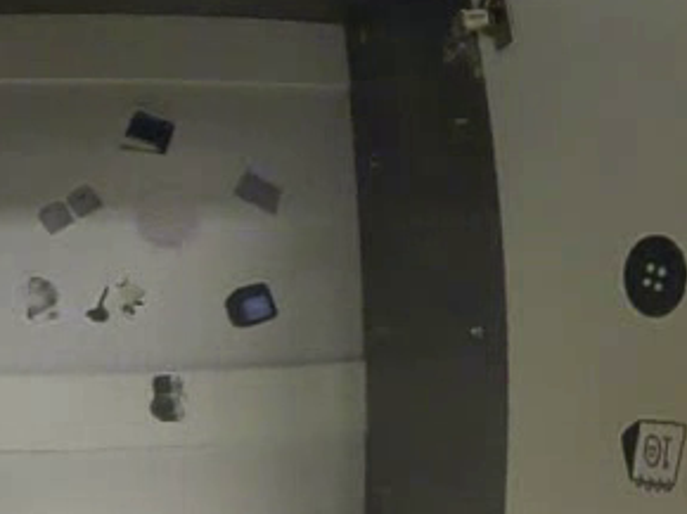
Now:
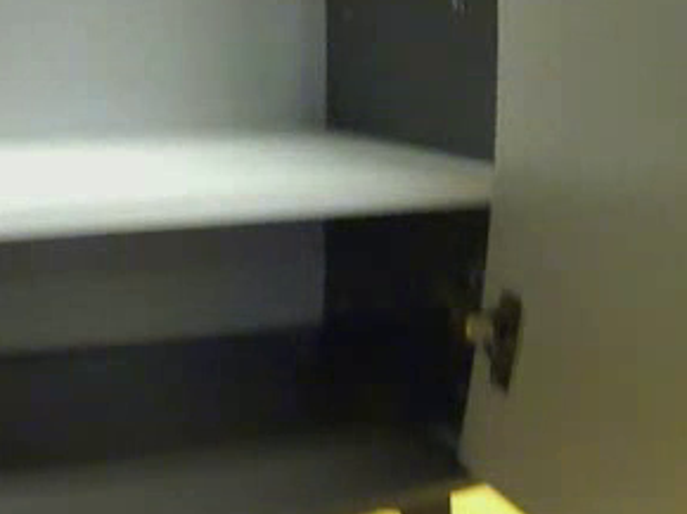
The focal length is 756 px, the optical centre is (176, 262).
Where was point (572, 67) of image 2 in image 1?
out of view
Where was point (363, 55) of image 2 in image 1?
[395, 508]
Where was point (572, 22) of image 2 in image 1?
out of view
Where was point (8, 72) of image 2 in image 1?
out of view
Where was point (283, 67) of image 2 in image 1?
out of view
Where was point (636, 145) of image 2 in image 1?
out of view
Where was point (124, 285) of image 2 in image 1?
out of view
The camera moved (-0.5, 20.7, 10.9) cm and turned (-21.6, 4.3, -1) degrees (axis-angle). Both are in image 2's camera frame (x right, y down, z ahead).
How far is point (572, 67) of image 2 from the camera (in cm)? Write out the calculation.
Match in image 1: out of view, so can't triangulate
Depth ≈ 32.7 cm
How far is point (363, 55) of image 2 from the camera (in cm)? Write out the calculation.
Match in image 1: (395, 508)
Lens distortion: too large to triangulate
Depth ≈ 58.0 cm
